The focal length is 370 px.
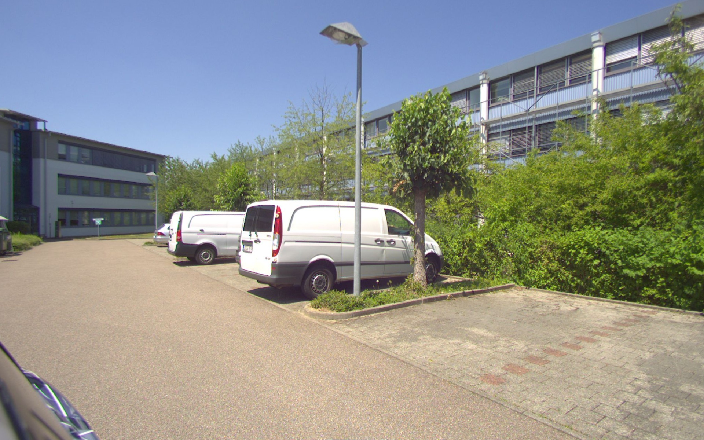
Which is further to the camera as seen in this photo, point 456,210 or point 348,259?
point 456,210

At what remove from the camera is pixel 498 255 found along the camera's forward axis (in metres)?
9.14

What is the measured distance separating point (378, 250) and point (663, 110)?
6214 mm

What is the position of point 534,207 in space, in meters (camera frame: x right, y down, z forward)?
(4.96, -0.28, 9.66)

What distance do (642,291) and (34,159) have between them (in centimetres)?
4475

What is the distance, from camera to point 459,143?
6602 millimetres

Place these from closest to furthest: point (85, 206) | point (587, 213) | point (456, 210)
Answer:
1. point (587, 213)
2. point (456, 210)
3. point (85, 206)

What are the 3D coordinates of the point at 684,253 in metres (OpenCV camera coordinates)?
(5.49, 0.54, 5.95)

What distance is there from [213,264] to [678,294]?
12.6m

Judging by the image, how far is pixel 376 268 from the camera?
304 inches

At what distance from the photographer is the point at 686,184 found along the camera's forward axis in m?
7.31

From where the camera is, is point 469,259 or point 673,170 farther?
point 469,259

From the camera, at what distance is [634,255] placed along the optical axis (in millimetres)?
6522

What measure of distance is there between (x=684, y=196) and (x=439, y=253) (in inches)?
187

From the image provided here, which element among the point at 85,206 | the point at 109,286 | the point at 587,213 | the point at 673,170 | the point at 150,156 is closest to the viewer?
the point at 673,170

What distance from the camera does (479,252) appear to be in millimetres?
9144

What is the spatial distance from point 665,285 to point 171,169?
136 ft

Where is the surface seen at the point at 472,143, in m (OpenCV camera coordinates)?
(2.42, -1.41, 7.05)

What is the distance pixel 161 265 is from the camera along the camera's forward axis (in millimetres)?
13063

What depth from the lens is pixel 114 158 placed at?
136 ft

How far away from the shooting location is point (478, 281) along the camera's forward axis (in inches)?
315

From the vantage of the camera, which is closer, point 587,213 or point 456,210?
point 587,213

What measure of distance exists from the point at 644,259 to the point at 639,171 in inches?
80.2
